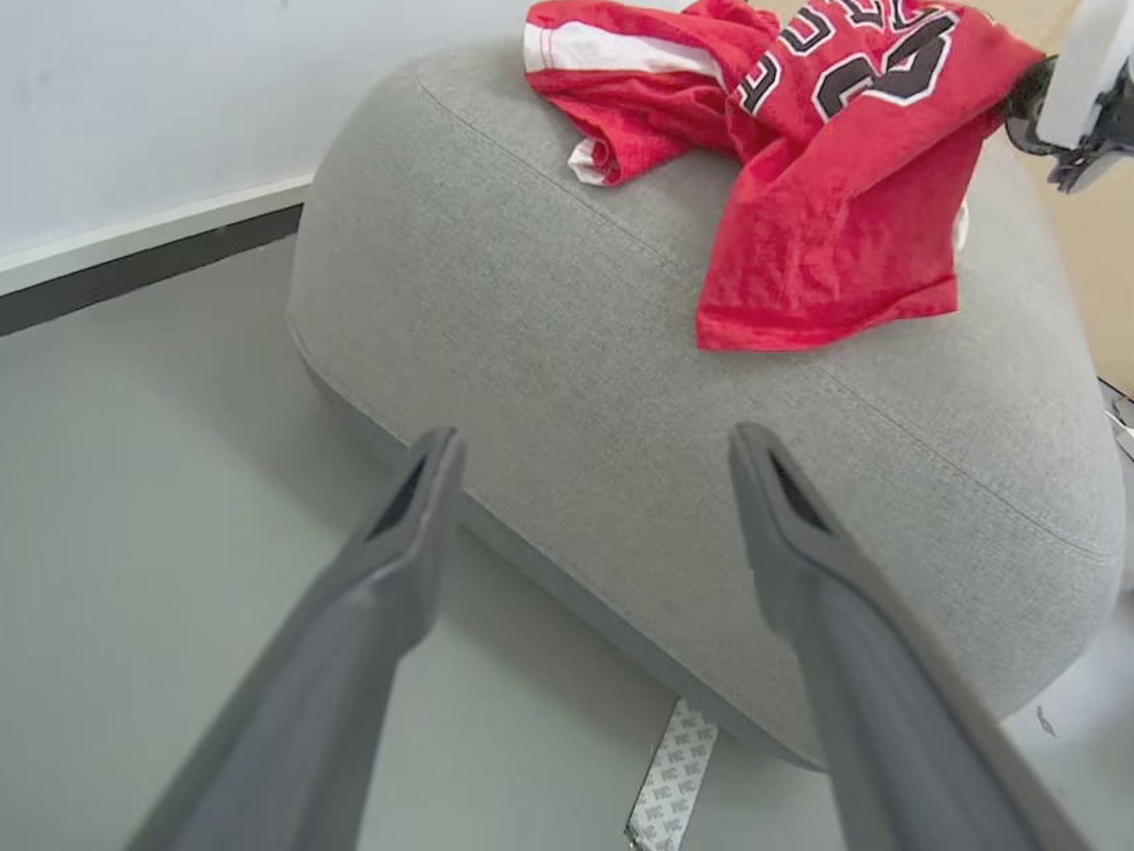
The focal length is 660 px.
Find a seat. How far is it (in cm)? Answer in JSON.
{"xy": [554, 324], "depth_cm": 37.9}
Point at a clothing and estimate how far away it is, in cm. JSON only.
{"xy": [836, 190], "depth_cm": 30.8}
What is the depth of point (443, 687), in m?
0.482
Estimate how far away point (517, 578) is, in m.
0.571
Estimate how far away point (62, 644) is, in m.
0.402
